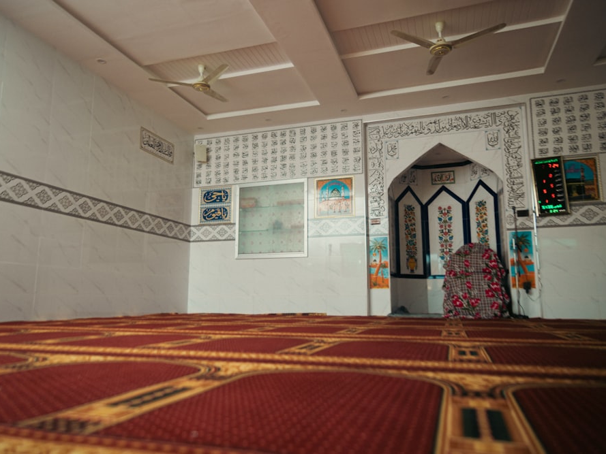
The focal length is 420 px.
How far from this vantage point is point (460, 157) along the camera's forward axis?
250 inches

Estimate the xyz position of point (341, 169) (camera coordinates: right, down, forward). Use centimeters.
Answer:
(50, -76, 562)

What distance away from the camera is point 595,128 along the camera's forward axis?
4.81 m

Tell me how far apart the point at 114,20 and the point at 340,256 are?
351 centimetres

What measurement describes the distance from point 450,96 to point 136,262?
4.27 metres

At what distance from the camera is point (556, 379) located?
107 centimetres

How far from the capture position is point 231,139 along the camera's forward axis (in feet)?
20.4

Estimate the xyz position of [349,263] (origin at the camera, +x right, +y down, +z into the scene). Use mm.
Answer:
(583, 455, 5357)

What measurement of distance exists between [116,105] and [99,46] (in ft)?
2.85

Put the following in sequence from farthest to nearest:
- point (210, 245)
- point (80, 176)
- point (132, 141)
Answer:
point (210, 245) → point (132, 141) → point (80, 176)

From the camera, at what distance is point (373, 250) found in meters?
5.34

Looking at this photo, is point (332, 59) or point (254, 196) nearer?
point (332, 59)

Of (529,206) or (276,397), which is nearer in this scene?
(276,397)

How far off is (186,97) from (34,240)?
8.09 feet

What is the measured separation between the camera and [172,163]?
5832mm

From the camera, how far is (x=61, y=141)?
412 centimetres

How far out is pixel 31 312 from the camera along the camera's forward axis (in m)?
3.69

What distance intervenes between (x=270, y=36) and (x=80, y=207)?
2549mm

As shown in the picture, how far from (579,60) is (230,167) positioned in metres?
4.34

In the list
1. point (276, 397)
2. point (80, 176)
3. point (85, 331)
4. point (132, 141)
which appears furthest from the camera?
point (132, 141)

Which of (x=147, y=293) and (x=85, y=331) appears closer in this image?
(x=85, y=331)

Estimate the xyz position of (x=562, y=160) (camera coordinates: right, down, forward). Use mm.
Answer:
(2947, -760, 4859)

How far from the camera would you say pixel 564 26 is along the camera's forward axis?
150 inches
